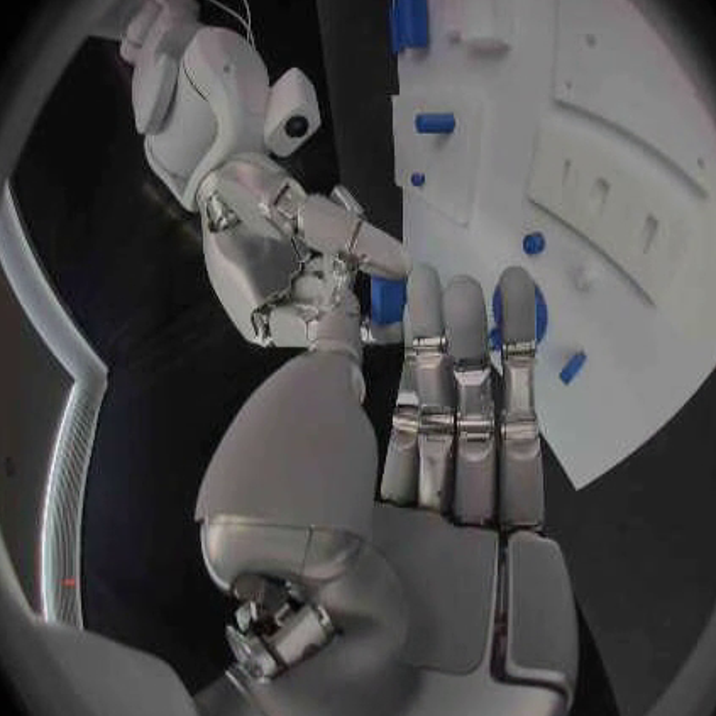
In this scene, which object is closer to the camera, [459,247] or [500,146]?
[500,146]

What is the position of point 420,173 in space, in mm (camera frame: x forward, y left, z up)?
(224, -66, 166)

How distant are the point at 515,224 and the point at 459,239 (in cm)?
7.5

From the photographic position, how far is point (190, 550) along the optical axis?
1.863ft

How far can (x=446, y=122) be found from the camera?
0.155m

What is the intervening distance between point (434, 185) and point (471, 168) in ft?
0.182

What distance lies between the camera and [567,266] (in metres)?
0.119

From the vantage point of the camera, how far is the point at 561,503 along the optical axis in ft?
0.548

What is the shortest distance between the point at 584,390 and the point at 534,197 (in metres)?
0.127

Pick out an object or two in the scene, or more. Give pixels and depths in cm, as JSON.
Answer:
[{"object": "blue gear", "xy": [540, 317], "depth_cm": 15.4}]

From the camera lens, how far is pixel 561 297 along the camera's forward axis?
0.430ft

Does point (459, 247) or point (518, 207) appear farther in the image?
point (459, 247)

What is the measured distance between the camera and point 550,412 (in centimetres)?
16.8

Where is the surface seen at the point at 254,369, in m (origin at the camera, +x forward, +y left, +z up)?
(0.939, 0.438, -0.037)

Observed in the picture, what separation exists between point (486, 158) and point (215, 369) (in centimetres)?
114.7

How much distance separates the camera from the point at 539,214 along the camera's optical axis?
12.7 cm

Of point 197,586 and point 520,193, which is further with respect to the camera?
point 197,586

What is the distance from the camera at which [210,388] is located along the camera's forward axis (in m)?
0.929
